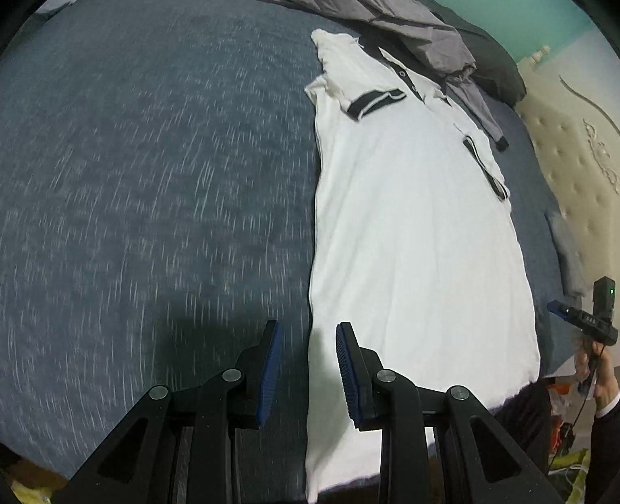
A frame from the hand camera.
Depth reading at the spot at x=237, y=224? around 18.4 cm
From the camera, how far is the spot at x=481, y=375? around 25.0 cm
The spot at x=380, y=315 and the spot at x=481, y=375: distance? around 21.0 cm
